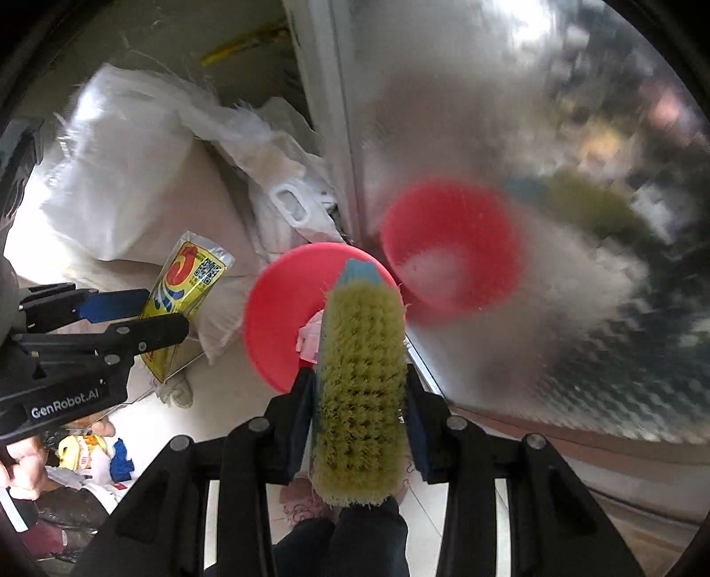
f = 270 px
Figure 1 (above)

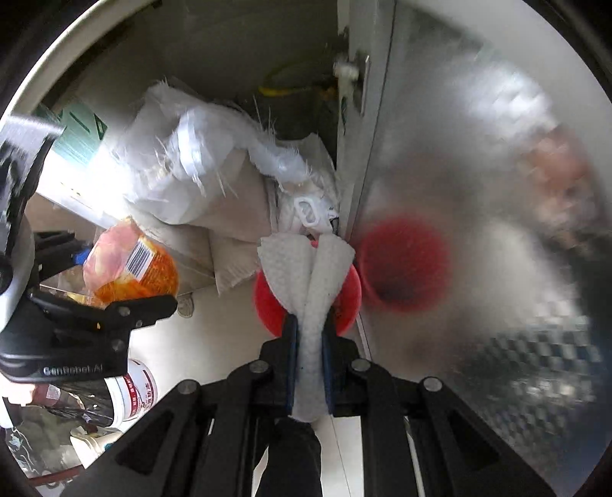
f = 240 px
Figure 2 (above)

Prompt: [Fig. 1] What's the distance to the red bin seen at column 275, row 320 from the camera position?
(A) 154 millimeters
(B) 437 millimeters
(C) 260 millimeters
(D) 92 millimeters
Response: B

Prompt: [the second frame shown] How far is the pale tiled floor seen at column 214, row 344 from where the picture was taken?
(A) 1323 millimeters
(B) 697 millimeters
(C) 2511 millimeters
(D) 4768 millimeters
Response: B

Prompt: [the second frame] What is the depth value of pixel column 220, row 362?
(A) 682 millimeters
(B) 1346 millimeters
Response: A

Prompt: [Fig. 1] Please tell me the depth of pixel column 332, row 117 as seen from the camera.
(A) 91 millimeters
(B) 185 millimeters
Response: B

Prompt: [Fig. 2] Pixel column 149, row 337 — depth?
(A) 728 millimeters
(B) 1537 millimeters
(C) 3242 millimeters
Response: A

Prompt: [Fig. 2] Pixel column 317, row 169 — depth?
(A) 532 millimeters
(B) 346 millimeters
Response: B

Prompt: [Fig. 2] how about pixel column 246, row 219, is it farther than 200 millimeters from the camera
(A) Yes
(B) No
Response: A

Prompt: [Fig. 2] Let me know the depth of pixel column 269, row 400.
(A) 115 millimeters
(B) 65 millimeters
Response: B

